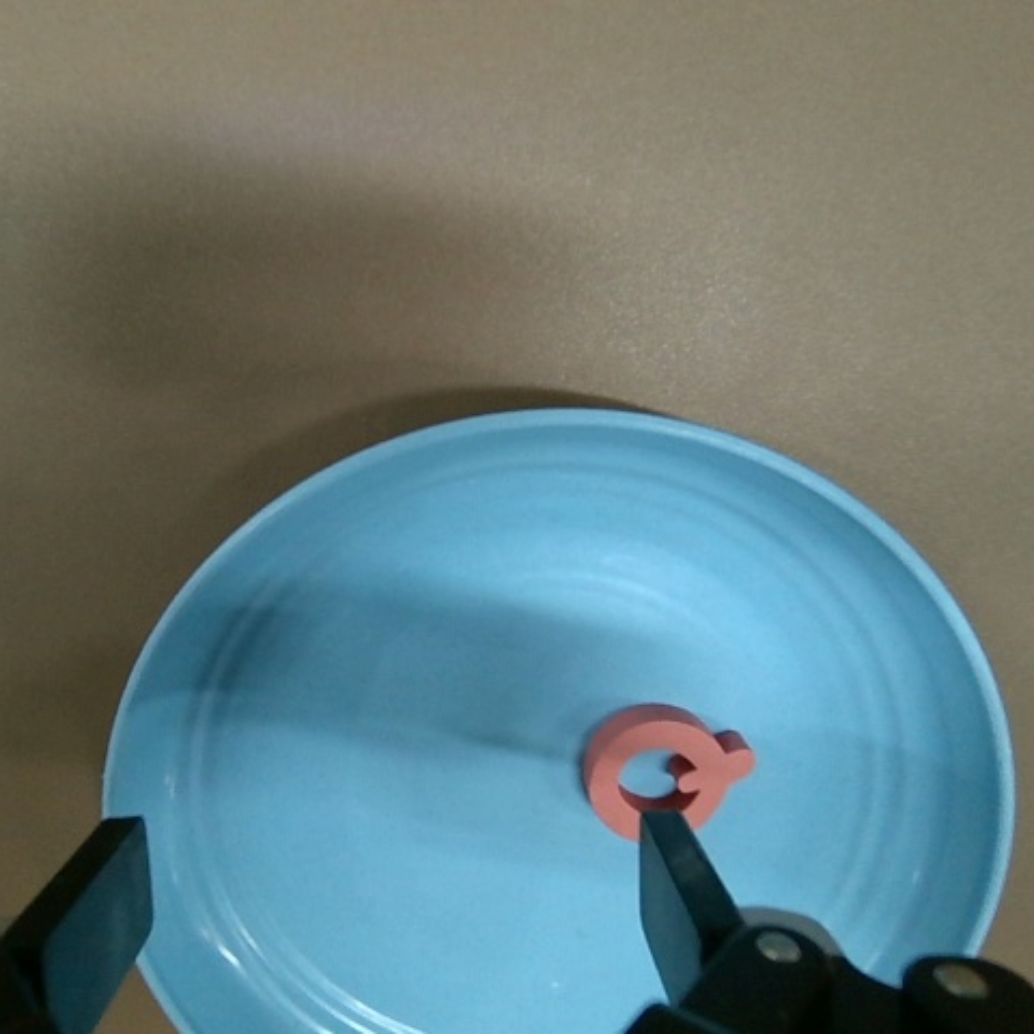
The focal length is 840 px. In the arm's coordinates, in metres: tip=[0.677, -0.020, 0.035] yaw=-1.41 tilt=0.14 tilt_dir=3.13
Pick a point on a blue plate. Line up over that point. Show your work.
Blue plate: pixel (403, 647)
Going straight down, the gripper lands at: (407, 738)
Offset right in the picture ~ 0.000 m
Offset up in the picture ~ 0.023 m
Picture right, in the arm's axes = (cos(yaw), sin(yaw)) = (cos(-1.41), sin(-1.41)) = (0.160, -0.987)
Picture up, in the arm's axes = (-sin(yaw), cos(yaw)) = (0.987, 0.160)
Move = offset right * picture right + offset up * picture up = 0.000 * (0.160, -0.987) + 0.023 * (0.987, 0.160) = (0.023, 0.004) m
Goal = tip + move = (0.677, -0.020) + (0.023, 0.004) = (0.700, -0.016) m
Distance to move = sqrt(0.023**2 + 0.004**2) = 0.023 m
Lined up already (within 0.02 m)? 0.023 >= 0.02, so no
